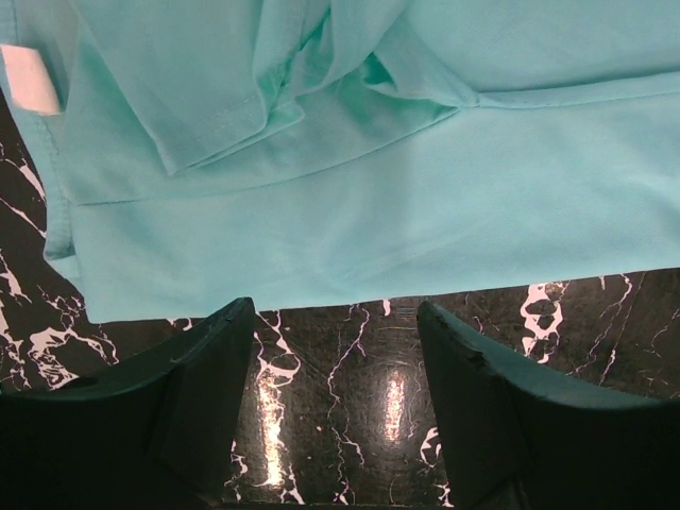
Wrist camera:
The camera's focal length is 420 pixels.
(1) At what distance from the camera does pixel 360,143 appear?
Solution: 197 mm
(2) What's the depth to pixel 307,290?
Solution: 223 mm
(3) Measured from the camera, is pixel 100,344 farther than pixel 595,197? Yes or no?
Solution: Yes
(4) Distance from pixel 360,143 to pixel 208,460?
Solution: 147 mm
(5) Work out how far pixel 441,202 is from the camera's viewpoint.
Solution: 208 mm
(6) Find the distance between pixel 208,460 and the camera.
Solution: 102 mm
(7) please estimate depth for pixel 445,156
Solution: 199 mm
